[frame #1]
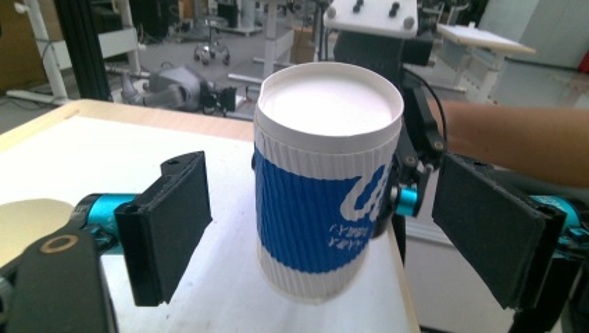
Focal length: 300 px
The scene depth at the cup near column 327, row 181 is 4.4 inches.
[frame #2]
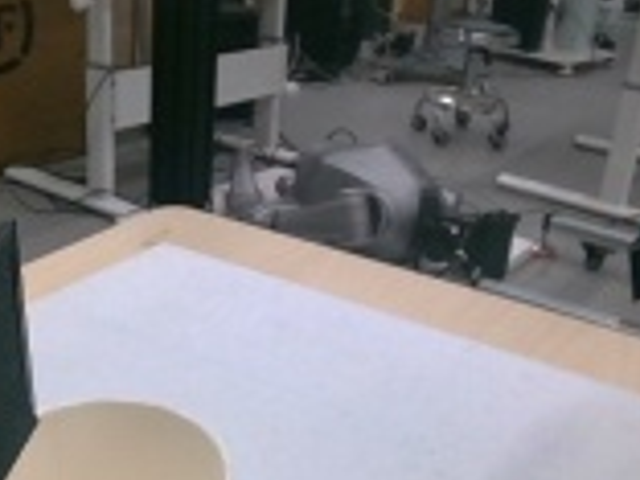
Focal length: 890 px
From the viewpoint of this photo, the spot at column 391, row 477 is 16.7 inches away.
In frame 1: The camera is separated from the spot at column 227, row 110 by 76.7 inches.
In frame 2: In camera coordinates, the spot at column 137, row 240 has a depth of 27.7 inches.
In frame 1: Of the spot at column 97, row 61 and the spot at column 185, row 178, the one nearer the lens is the spot at column 185, row 178.
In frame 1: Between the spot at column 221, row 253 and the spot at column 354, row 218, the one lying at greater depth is the spot at column 221, row 253.
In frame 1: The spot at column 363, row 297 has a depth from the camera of 10.8 inches.
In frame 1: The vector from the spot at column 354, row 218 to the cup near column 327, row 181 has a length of 0.9 inches.
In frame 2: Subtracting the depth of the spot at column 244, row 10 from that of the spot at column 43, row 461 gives -113.3 inches.
